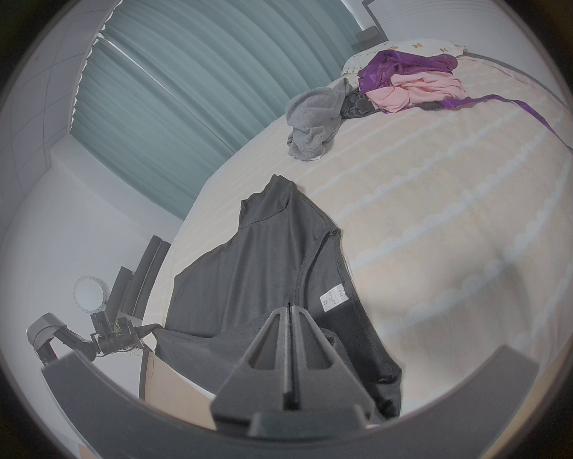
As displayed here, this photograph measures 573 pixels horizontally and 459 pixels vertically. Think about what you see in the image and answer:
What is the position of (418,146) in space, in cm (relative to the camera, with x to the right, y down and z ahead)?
(21.1, -13.1, 18.2)

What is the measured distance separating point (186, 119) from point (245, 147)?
850 mm

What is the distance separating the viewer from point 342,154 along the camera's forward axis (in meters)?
0.29

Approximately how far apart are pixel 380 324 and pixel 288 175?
351 millimetres

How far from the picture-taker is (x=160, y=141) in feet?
4.47

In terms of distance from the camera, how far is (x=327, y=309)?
15.7 centimetres

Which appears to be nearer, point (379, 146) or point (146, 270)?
point (379, 146)

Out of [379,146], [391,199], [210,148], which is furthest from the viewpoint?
[210,148]

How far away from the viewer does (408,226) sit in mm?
147

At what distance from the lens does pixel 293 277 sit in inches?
8.03

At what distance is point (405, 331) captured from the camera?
0.10 m

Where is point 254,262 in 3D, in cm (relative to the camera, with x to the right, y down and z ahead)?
(-5.8, 5.9, 27.2)

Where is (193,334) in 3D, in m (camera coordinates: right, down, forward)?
(-0.204, 0.228, 0.265)

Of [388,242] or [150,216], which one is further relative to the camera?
[150,216]

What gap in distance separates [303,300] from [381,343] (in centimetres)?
9.8

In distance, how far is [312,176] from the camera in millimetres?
312

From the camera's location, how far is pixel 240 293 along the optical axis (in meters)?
0.25

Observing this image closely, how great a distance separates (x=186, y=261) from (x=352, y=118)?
75.7 centimetres

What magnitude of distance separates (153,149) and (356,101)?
224.0 cm

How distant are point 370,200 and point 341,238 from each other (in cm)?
6.8

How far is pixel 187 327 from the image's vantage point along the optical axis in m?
0.30

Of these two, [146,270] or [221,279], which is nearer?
[221,279]

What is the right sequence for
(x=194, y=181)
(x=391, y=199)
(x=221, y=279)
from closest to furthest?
(x=391, y=199) → (x=221, y=279) → (x=194, y=181)
